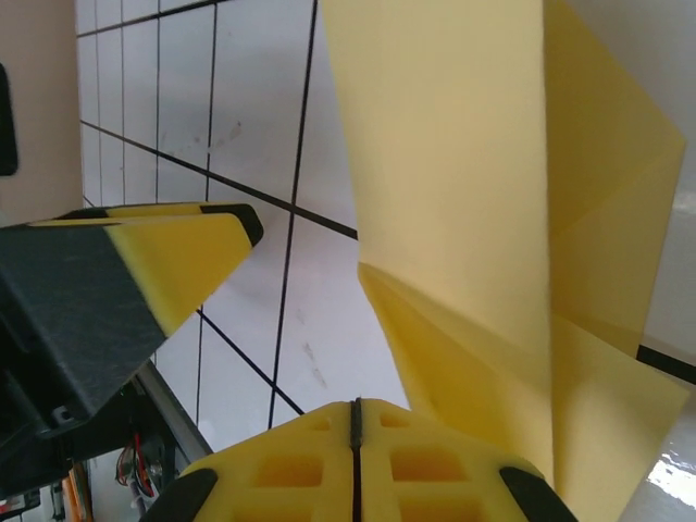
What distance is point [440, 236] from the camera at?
14.1 centimetres
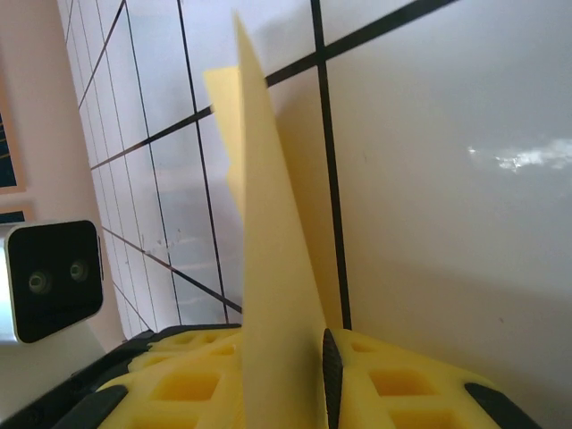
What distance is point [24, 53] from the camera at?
57.7 centimetres
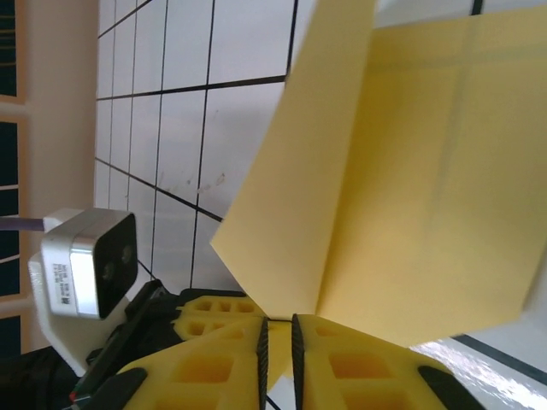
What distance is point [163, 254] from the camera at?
35.4 centimetres
